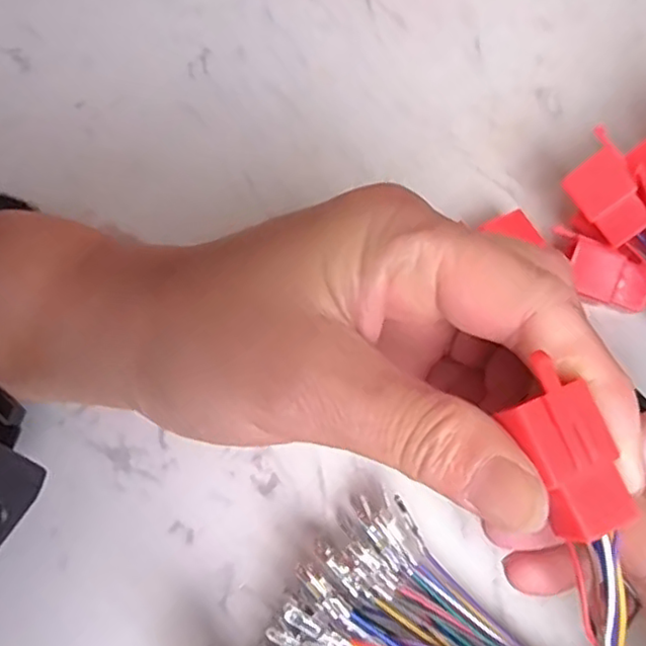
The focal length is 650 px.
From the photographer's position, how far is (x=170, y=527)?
0.212 m

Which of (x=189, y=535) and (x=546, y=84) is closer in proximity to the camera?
(x=189, y=535)

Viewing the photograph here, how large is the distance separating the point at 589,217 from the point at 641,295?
0.033m

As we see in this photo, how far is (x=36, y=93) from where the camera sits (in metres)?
0.281

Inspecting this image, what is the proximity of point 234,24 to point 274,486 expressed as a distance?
205 millimetres

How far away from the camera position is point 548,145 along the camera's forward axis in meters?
0.269

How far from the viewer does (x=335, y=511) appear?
21.3 cm

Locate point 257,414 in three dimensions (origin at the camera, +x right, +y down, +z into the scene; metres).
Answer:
(-0.014, 0.020, 0.146)

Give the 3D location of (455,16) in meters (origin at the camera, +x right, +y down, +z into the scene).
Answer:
(0.061, -0.140, 0.298)

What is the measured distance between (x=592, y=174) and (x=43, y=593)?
225mm

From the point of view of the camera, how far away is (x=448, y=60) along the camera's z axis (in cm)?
28.9

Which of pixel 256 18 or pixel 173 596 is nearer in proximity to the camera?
pixel 173 596

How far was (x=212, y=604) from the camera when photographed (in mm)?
203

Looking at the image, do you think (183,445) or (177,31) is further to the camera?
(177,31)

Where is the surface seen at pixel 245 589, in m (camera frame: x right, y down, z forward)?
(-0.024, 0.083, 0.205)

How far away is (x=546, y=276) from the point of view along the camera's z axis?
14.0cm

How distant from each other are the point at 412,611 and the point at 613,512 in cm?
9.0

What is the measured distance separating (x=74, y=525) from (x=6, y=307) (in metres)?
0.085

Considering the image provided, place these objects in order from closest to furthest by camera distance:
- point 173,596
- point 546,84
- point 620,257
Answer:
1. point 173,596
2. point 620,257
3. point 546,84

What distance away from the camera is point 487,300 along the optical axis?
14.0 centimetres

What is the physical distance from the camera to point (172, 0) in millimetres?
302

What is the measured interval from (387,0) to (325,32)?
37 millimetres

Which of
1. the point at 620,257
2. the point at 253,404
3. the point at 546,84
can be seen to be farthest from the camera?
the point at 546,84
